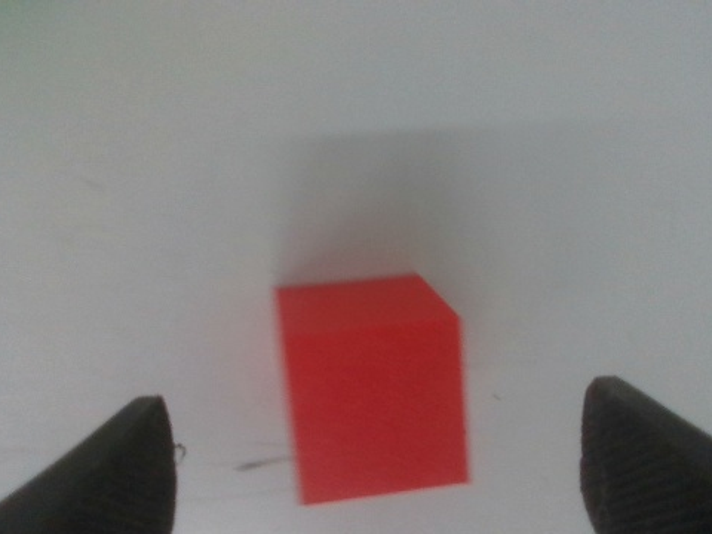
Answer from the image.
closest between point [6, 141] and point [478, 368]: Point [6, 141].
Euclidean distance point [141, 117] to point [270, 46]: 4 cm.
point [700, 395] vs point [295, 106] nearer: Point [295, 106].
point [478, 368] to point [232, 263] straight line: 9 cm.
